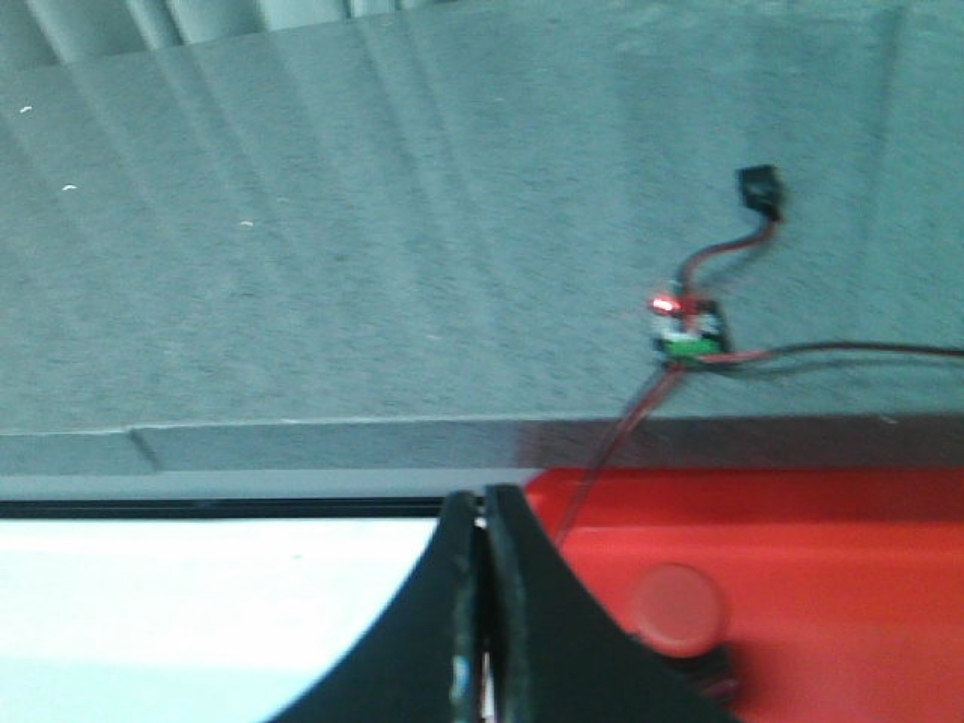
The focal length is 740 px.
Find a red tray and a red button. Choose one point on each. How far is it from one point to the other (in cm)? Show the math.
Red tray: pixel (835, 565), depth ≈ 36.9 cm
Red button: pixel (678, 603), depth ≈ 29.5 cm
Difference in the image plane ≈ 9.7 cm
Depth difference = 36.9 - 29.5 = 7.4 cm
Straight-line distance = √(difference in the image plane² + depth difference²) = √(9.7² + 7.4²) = 12.2 cm
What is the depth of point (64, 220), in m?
0.611
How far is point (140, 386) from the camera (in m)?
0.430
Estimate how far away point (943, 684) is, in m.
0.321
